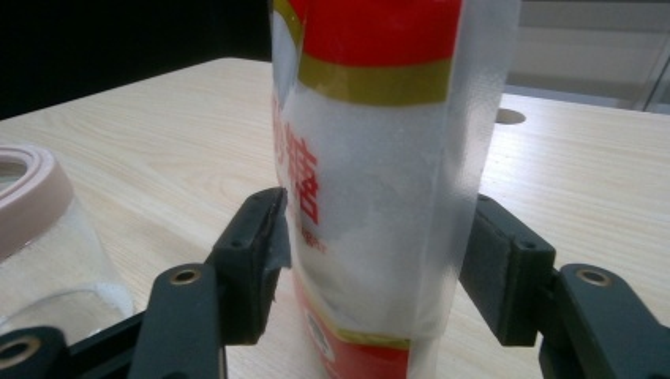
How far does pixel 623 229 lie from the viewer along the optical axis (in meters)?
0.224

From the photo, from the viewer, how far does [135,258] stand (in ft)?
0.737

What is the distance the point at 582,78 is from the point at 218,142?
1.015 m

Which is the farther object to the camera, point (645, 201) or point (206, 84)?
point (206, 84)

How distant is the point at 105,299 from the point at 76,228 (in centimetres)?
3.8

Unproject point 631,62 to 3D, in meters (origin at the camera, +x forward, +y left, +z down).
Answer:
(0.865, -0.756, -0.326)

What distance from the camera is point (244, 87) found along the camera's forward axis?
50.7 cm

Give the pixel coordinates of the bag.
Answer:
[380,166]

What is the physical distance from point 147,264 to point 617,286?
234mm

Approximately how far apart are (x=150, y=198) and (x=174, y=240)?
67 millimetres

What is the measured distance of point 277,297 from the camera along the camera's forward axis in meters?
0.191

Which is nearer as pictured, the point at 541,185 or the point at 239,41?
the point at 541,185

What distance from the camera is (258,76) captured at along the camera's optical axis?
0.550 meters

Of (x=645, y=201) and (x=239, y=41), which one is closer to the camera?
(x=645, y=201)

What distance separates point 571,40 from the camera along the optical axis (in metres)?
0.903

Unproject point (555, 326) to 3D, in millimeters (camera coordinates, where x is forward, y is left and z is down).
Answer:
(67, -44, 27)

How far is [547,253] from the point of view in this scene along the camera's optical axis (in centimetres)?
6.9

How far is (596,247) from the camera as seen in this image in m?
0.212
